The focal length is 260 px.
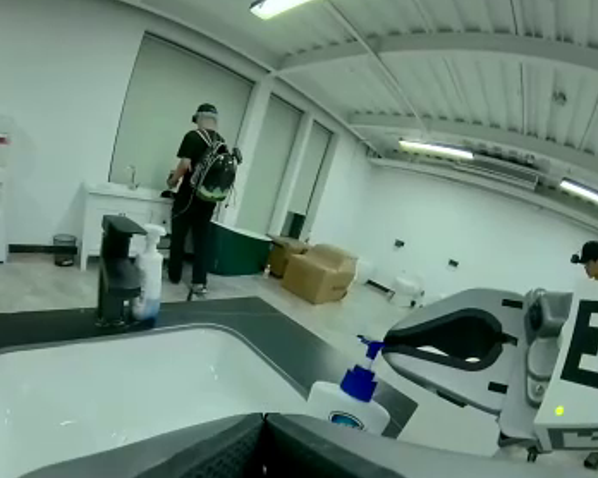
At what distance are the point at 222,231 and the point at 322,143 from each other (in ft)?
9.022

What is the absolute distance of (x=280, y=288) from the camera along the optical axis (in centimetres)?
337.1

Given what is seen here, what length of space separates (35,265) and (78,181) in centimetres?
97.2

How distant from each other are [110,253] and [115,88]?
3.009 metres

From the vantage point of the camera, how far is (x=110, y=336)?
332mm

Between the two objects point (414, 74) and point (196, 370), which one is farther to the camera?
point (414, 74)

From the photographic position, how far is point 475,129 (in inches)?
136.62

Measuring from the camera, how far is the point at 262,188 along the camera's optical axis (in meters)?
4.121

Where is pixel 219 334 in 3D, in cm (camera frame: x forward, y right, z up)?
(47.6, -15.8, -18.8)

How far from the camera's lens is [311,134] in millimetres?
4554

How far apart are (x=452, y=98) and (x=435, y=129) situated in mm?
713

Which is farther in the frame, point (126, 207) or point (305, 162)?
point (305, 162)

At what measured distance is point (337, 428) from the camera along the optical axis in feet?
0.274

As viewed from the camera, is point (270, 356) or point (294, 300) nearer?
point (270, 356)

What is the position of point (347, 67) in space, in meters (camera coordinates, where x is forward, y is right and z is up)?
(3.223, 0.668, 2.229)

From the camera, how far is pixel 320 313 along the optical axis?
295.9cm

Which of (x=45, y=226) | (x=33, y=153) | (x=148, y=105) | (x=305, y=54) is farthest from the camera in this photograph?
(x=305, y=54)

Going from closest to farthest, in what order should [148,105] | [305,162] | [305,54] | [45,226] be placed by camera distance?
[45,226] < [148,105] < [305,54] < [305,162]

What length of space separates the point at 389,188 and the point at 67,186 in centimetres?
543.6

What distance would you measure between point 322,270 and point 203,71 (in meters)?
2.940

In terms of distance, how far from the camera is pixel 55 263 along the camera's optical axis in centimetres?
190.6

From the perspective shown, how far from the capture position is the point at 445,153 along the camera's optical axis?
4.305m

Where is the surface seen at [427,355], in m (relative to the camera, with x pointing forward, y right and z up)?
(0.182, 0.102, -0.086)
